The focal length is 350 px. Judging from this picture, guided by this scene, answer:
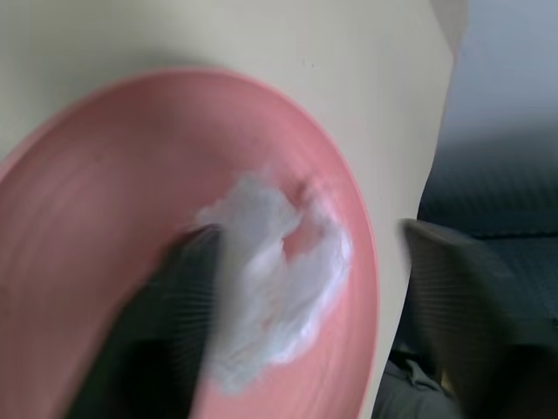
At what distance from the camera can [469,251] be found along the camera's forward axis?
0.072 metres

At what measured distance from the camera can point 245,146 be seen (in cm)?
15.6

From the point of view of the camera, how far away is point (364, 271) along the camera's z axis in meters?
0.203

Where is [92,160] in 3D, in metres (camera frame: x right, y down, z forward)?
(-0.058, -0.016, 0.109)

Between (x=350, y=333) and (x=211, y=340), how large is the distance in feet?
0.399

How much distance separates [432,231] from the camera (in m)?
0.087

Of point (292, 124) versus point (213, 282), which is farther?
point (292, 124)

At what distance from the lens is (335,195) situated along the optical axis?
188 millimetres

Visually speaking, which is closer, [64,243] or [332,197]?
[64,243]

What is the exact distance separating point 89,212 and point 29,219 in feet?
0.054

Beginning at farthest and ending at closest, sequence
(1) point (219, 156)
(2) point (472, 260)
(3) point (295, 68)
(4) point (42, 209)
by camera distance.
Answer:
(3) point (295, 68)
(1) point (219, 156)
(4) point (42, 209)
(2) point (472, 260)

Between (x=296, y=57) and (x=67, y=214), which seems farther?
(x=296, y=57)

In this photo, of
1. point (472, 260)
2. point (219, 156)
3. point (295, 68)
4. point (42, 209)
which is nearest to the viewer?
point (472, 260)

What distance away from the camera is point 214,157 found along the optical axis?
0.144m

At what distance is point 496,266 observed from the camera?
0.068 m

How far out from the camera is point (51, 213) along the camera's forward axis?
10.0cm

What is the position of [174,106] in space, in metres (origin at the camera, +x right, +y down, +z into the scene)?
(-0.037, -0.039, 0.128)

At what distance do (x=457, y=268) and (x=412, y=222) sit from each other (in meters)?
0.028

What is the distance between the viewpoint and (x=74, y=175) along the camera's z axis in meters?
0.105

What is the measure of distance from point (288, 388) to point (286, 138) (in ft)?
0.383

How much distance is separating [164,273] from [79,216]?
0.174 feet

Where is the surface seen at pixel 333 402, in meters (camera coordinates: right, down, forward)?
(0.030, 0.100, 0.176)

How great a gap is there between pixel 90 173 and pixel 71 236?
0.067 feet
